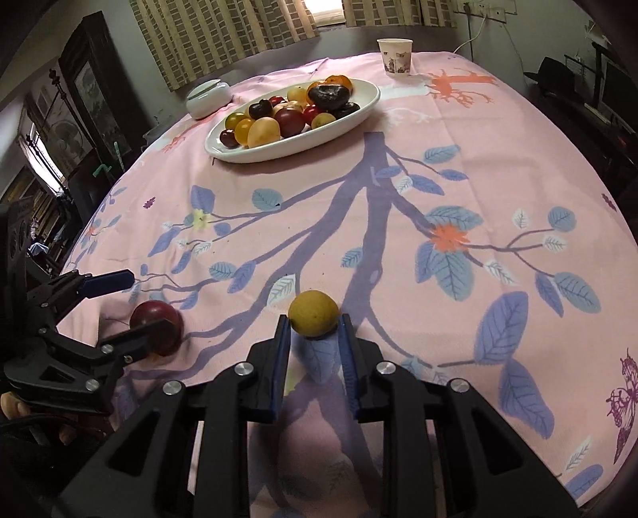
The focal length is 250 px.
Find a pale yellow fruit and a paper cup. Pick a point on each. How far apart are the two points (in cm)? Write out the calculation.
Pale yellow fruit: pixel (313, 313), depth ≈ 11.6 cm
Paper cup: pixel (402, 63), depth ≈ 34.7 cm
Gap in the image plane ≈ 45.1 cm
Depth gap = 34.7 - 11.6 = 23.1 cm
Total distance = √(gap in the image plane² + depth gap²) = √(45.1² + 23.1²) = 50.7 cm
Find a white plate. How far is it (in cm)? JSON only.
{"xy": [366, 96], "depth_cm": 28.6}
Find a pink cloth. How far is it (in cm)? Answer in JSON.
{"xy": [473, 245], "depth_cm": 13.5}
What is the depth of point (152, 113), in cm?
123.7
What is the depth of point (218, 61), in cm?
92.0
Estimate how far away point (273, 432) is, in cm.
9.5
